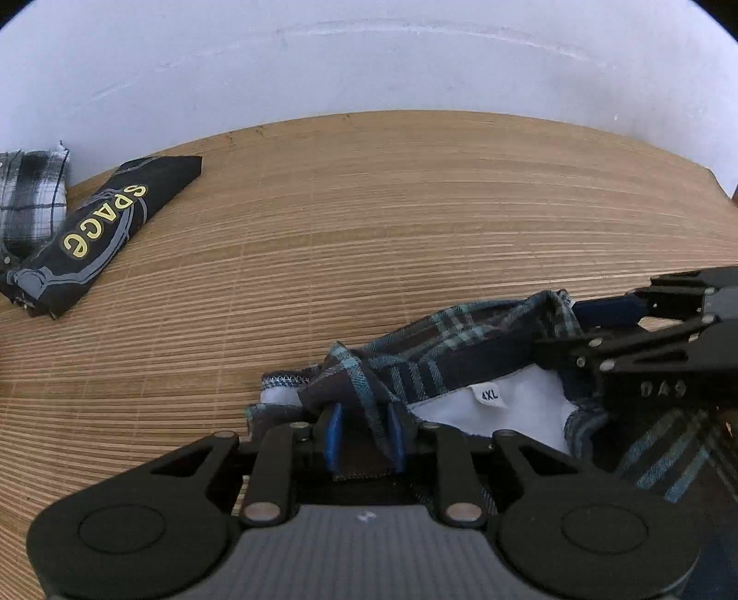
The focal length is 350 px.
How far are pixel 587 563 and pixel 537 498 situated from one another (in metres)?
0.020

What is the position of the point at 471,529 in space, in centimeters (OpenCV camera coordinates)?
(1.9, 3.7, 5.3)

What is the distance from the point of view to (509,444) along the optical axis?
3.29 inches

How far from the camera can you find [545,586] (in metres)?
0.036

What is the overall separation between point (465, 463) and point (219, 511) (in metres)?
0.056

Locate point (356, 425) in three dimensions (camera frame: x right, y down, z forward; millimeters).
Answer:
(-5, 40, 135)

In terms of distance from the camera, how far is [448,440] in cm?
9.0

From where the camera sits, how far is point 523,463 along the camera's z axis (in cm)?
7.3

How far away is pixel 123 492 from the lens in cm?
5.3

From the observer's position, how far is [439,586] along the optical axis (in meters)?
0.039

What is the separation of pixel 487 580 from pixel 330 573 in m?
0.024

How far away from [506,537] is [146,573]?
0.061 metres

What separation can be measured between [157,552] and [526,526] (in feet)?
0.214

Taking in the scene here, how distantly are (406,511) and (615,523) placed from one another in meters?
0.042

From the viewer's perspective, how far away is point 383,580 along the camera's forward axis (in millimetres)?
41

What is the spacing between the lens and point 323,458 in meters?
0.092

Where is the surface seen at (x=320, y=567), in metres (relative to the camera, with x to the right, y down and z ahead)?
(-0.007, 0.038, 0.044)

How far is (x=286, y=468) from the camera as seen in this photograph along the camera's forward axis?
73 mm
